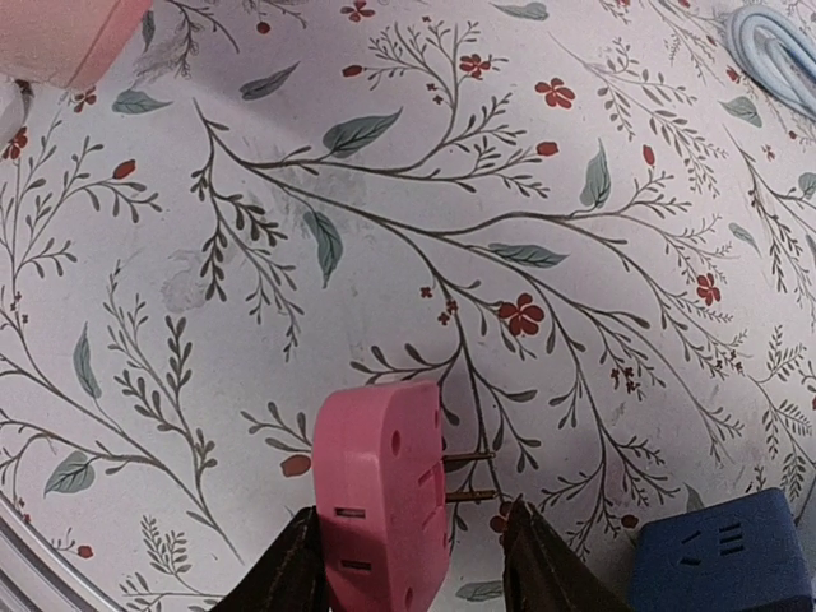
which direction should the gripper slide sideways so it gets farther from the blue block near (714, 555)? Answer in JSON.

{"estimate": "left"}

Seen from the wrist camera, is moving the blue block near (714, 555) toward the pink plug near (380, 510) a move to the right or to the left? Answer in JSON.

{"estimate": "left"}

